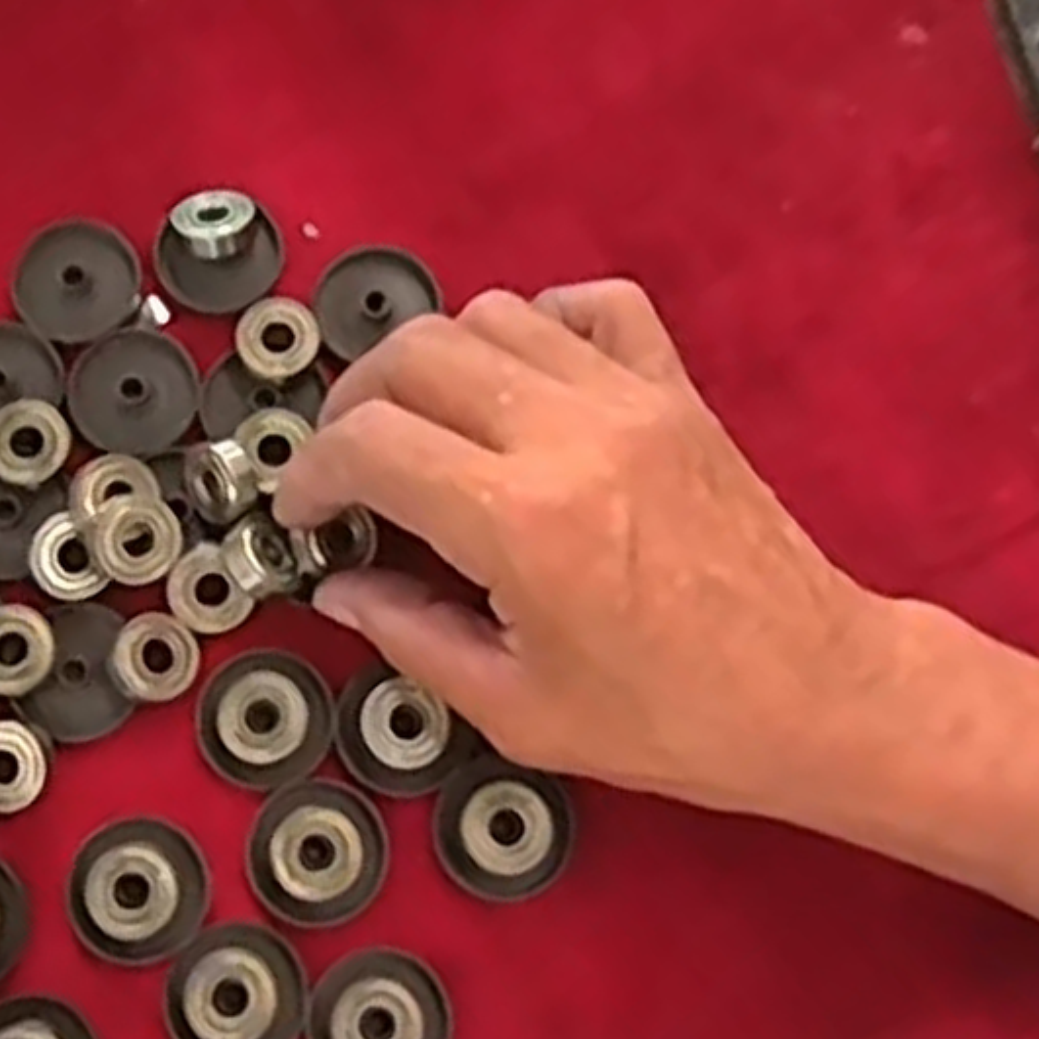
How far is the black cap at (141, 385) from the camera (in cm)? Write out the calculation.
Edges: (66, 393), (199, 393)
Physical size ≈ 3.4 cm
Apparent size = 199 - 66 = 133 px
Focal length ≈ 1400 px
Depth = focal length · physical size / apparent size = 1400 · 3.4 / 133 = 35.8 cm
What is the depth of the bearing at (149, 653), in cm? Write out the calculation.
Edges: (155, 611), (155, 706)
Physical size ≈ 2.3 cm
Apparent size = 706 - 611 = 95 px
Depth = focal length · physical size / apparent size = 1400 · 2.3 / 95 = 33.9 cm
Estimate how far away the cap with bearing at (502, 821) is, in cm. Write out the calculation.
Edges: (493, 757), (493, 902)
Physical size ≈ 3.4 cm
Apparent size = 902 - 757 = 145 px
Depth = focal length · physical size / apparent size = 1400 · 3.4 / 145 = 32.8 cm
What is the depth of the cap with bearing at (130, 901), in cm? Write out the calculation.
Edges: (139, 819), (139, 966)
Physical size ≈ 3.4 cm
Apparent size = 966 - 819 = 147 px
Depth = focal length · physical size / apparent size = 1400 · 3.4 / 147 = 32.4 cm
